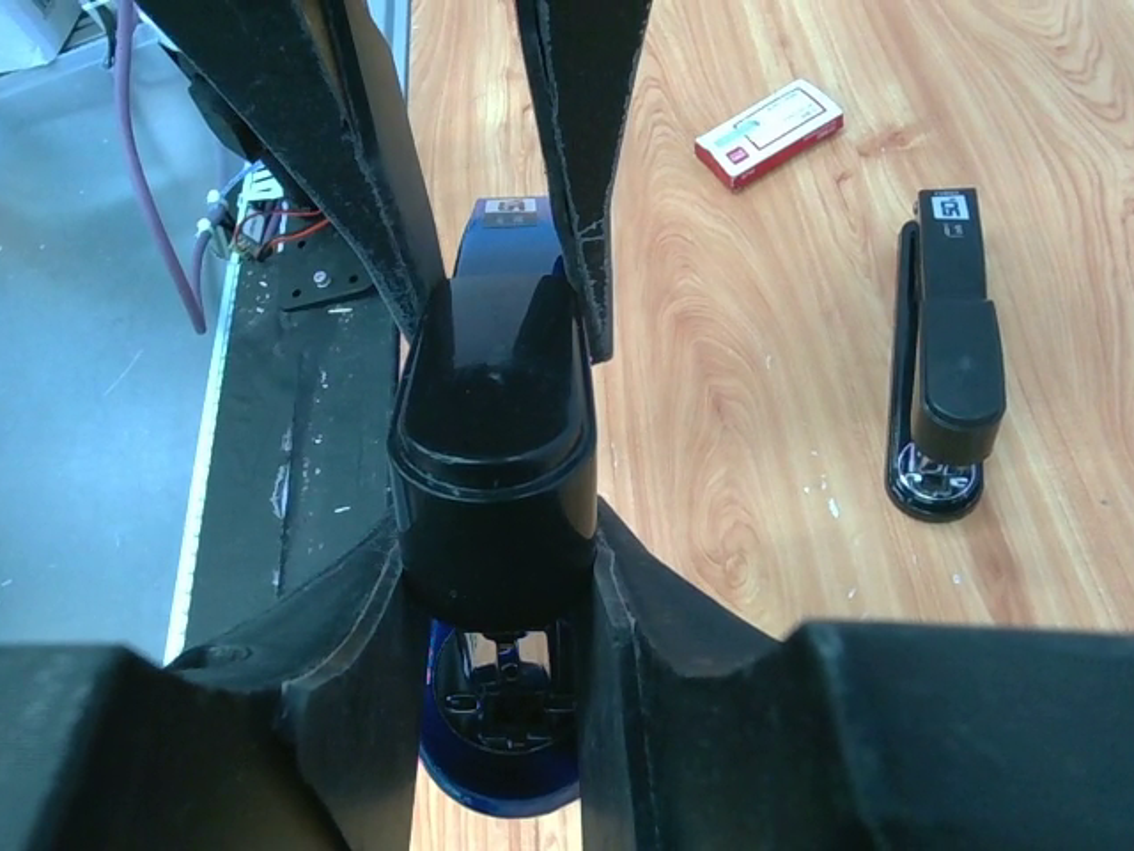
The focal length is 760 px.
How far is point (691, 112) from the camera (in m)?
0.459
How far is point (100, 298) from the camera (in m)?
0.559
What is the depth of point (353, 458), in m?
0.424
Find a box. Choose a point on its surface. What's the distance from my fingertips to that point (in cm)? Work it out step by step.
Where the fingertips would meet: pixel (466, 513), depth ≈ 14.9 cm
Box: pixel (794, 119), depth ≈ 41.6 cm
Forward = object depth − fingertip depth = 41.6 − 14.9 = 26.7 cm
Right of the fingertips ≈ 16.9 cm
Down from the fingertips ≈ -18.4 cm
Distance = √(forward² + right² + down²) = √(26.7² + 16.9² + (-18.4)²) = 36.6 cm
